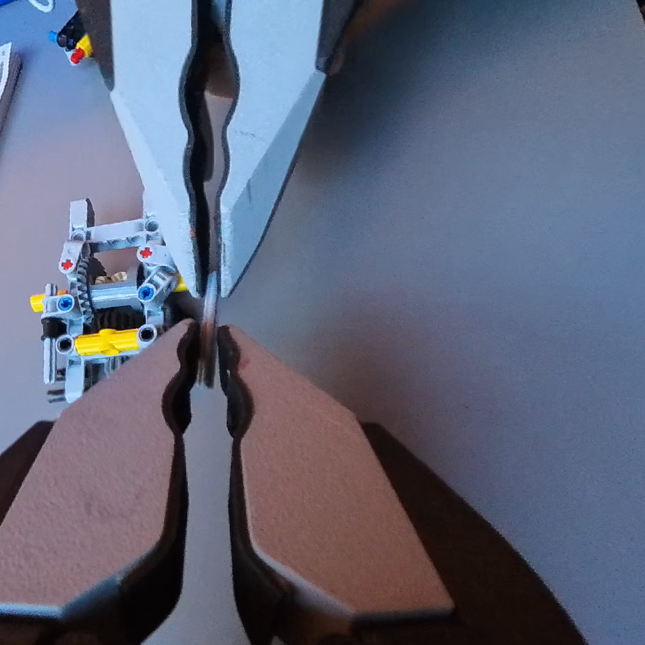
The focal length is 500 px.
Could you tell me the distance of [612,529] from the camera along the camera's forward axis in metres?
0.16

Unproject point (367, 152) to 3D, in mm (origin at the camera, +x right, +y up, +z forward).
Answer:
(14, 72, 236)

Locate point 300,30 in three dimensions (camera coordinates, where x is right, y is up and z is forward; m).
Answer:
(-0.009, 0.075, 0.142)

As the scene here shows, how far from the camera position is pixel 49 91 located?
0.905 feet

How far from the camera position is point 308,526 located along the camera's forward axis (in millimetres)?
74

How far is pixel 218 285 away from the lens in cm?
15.1

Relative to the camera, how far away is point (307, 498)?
0.258 feet

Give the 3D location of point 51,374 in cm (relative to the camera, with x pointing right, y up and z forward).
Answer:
(-10.2, -1.9, 16.9)

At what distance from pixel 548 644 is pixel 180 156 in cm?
13.4

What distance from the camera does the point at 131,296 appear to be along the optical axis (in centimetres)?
18.0

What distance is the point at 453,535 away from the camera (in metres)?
0.08

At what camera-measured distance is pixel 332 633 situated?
2.44 inches

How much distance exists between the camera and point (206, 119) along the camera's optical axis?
176mm
